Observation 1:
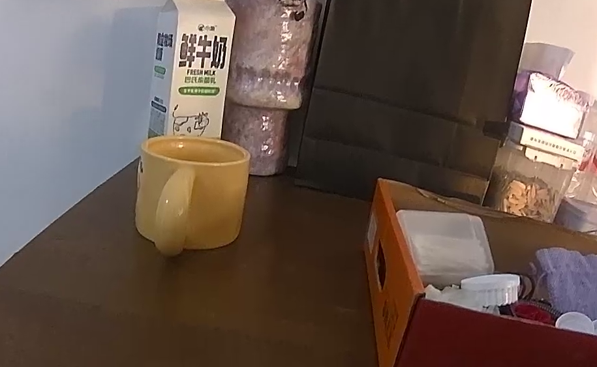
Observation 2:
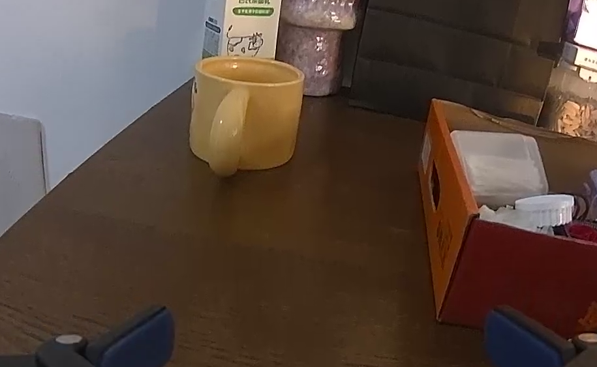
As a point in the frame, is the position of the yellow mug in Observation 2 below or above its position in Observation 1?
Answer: above
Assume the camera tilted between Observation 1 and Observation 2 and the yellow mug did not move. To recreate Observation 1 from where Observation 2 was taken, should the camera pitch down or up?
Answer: up
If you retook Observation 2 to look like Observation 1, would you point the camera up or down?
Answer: up
